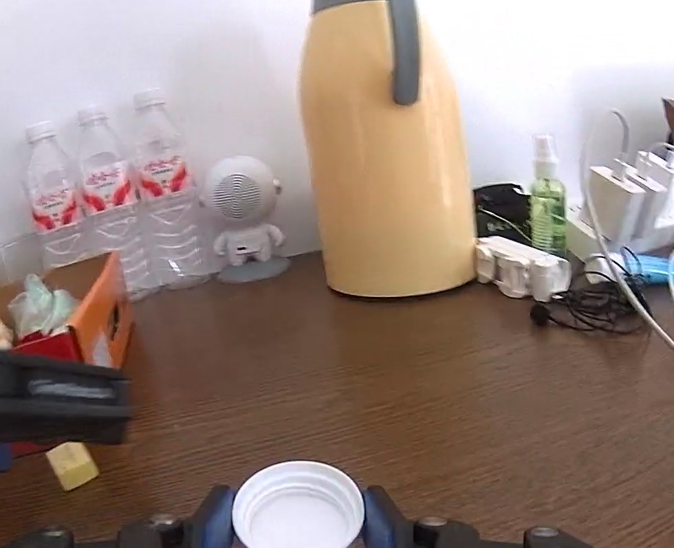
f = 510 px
Operator: By how much does the camera's distance to point (428,364) exceed its distance to the white bottle cap at (298,518)? Use metres.
Robot: roughly 0.189 metres
Operator: Given 0.4 metres, is point (480,83) nearer the camera than that? Reply YES or NO.
Robot: NO
Operator: Measure the straight-line distance from the white bottle cap at (298,518) to point (428,364). Use metres.
Robot: roughly 0.200 metres
Operator: Find how much deeper point (663,77) is than point (214,439) in this image. Use metres.
Robot: roughly 0.415 metres
Operator: I need to know: is point (635,28) over 2 metres from the camera? Reply YES or NO.
Robot: NO
Operator: Length of the straight line joining point (454,234) and point (663,77)? Use metres.
Robot: roughly 0.594 metres
Operator: Point (338,113) is how far from the camera? Use metres.
Robot: roughly 0.396 metres
